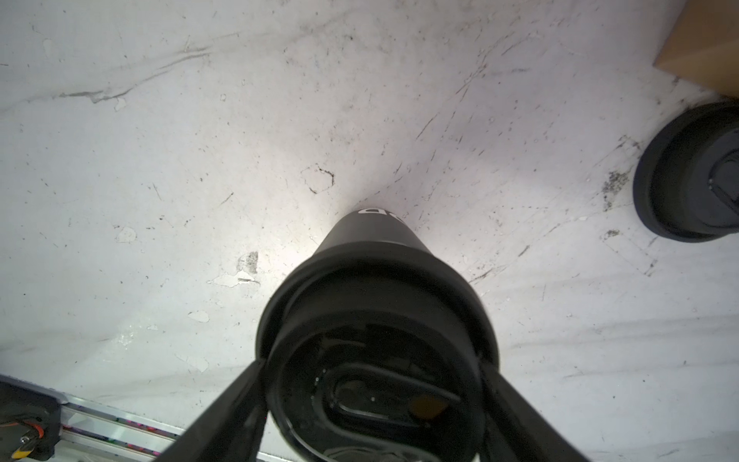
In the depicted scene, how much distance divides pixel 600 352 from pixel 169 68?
395 mm

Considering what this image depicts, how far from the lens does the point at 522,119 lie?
179 millimetres

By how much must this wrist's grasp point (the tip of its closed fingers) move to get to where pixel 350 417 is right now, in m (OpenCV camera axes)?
(-0.004, 0.009, -0.009)

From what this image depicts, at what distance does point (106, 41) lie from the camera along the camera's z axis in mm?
177

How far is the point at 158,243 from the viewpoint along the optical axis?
211 mm

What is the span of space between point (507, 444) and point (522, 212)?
0.530 feet

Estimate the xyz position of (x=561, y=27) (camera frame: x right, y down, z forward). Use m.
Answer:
(0.125, -0.117, 0.166)

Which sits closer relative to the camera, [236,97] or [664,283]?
[236,97]

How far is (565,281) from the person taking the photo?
0.207 m

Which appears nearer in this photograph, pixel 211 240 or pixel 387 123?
pixel 387 123

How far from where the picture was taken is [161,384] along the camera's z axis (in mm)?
245

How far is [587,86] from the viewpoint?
0.568 ft

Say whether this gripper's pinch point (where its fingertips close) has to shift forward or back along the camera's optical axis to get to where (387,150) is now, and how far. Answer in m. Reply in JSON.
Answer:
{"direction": "forward", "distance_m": 0.093}

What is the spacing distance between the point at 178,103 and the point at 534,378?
13.94 inches

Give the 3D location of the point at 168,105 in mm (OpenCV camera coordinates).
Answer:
(-141, -79, 185)

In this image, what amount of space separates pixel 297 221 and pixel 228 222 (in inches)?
2.17

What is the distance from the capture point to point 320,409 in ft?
0.271

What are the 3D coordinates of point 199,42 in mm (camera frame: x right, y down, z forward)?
(-112, -114, 175)

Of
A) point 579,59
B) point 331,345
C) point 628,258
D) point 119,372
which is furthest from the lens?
point 119,372

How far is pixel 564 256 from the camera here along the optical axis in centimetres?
20.2

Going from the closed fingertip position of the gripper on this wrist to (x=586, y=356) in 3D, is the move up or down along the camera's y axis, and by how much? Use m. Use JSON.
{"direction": "down", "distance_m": 0.056}

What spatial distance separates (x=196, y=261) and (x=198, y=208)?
43 millimetres

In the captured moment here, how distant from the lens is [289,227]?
20.4 cm

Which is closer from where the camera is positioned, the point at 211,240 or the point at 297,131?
the point at 297,131

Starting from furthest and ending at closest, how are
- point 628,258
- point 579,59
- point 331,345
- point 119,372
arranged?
point 119,372 > point 628,258 > point 579,59 > point 331,345

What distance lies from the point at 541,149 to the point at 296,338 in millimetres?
198

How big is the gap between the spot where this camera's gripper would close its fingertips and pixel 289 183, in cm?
14.0
